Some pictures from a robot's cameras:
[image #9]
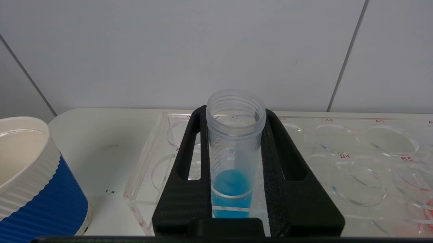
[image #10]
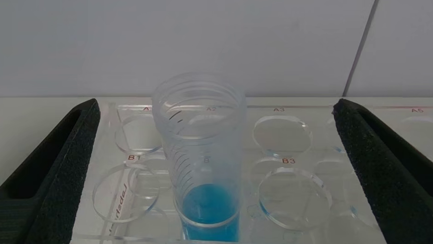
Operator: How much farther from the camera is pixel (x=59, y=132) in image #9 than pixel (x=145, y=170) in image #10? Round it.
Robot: 0.05 m
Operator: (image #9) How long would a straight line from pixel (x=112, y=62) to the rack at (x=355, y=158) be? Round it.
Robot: 0.31 m
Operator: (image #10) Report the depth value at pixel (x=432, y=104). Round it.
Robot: 0.30 m
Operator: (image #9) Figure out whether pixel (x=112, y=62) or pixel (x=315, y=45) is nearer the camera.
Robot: pixel (x=315, y=45)
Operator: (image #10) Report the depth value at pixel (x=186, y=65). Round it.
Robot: 0.28 m
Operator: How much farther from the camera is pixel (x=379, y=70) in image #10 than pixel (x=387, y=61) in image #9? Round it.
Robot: 0.04 m
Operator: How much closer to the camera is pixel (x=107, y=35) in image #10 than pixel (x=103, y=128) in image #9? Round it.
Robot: 0.05 m
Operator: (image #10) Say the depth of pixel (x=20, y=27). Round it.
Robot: 0.25 m
